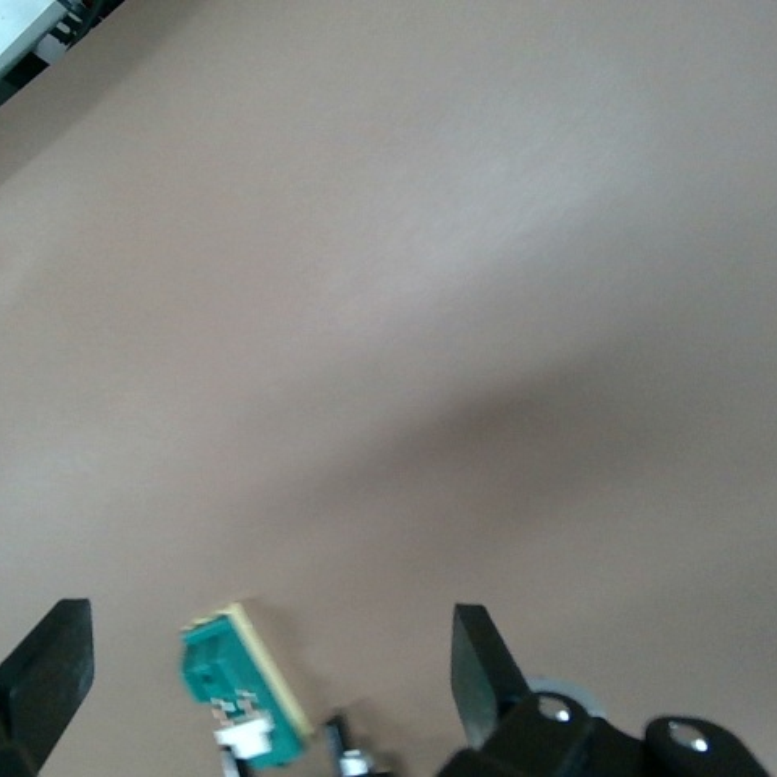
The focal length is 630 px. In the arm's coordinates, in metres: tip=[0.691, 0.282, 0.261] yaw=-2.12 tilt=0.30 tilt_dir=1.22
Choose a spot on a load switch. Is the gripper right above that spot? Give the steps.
Load switch: at (237, 680)
Spot straight below the gripper: (416, 413)
Offset right in the picture ≈ -0.118 m
Offset up in the picture ≈ -0.192 m
Picture right, in the arm's axes = (cos(yaw), sin(yaw)) = (cos(-2.12), sin(-2.12)) = (-0.522, -0.853)
Picture up, in the arm's axes = (-sin(yaw), cos(yaw)) = (0.853, -0.522)
Move = offset right · picture right + offset up · picture up = -0.118 · (-0.522, -0.853) + (-0.192) · (0.853, -0.522) = (-0.102, 0.201) m
Goal = tip + move = (0.691, 0.282) + (-0.102, 0.201) = (0.589, 0.483) m
Length of the move = √((-0.102)² + 0.201²) = 0.225 m
Lined up (within 0.02 m)? 0.225 ≥ 0.02, so no
